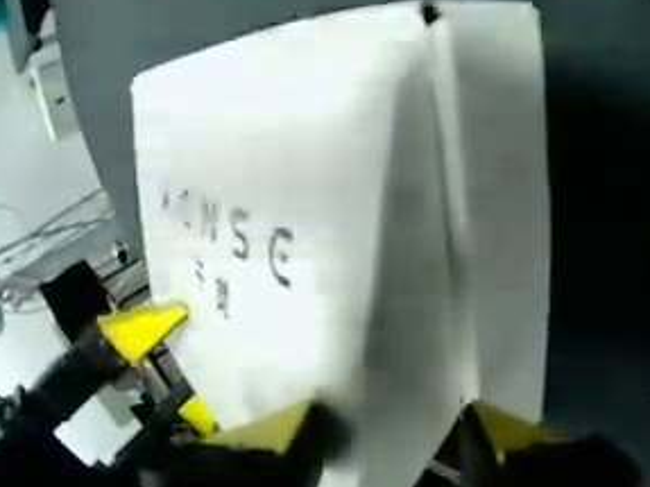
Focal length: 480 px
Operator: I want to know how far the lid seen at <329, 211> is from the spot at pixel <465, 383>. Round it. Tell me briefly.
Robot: Looks like 6 cm.
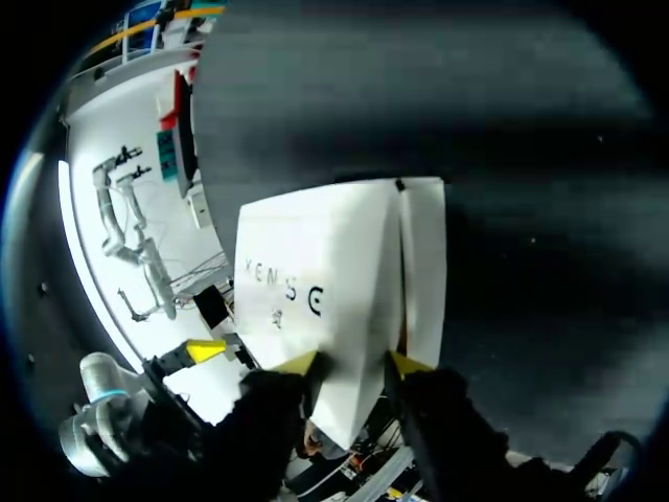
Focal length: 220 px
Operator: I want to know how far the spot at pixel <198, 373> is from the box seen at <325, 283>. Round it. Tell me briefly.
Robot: Looks like 384 cm.
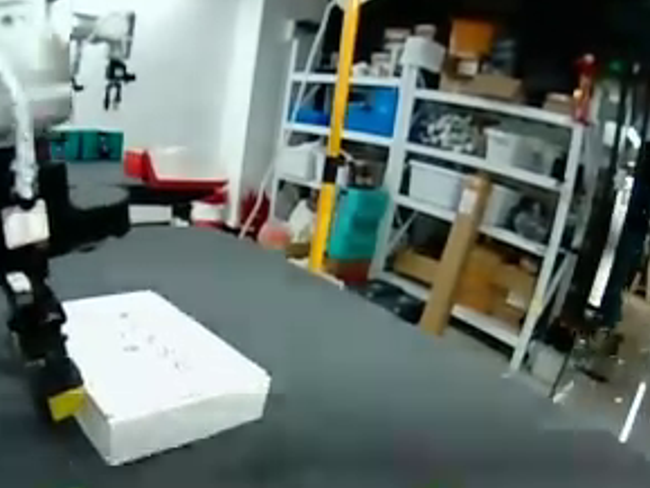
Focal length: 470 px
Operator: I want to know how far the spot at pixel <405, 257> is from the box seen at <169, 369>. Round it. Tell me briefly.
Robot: Looks like 290 cm.
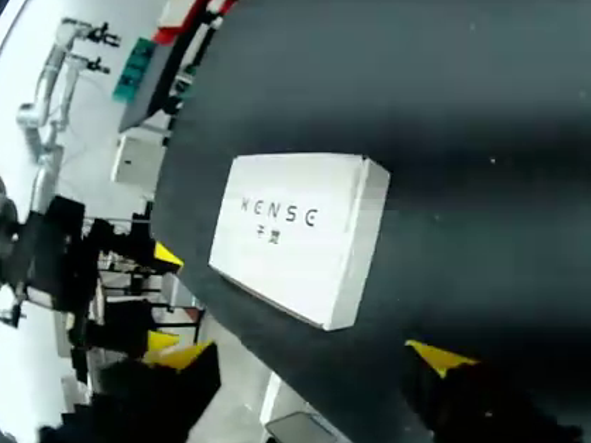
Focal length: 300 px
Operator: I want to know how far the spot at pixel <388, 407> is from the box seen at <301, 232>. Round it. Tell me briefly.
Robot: Looks like 18 cm.
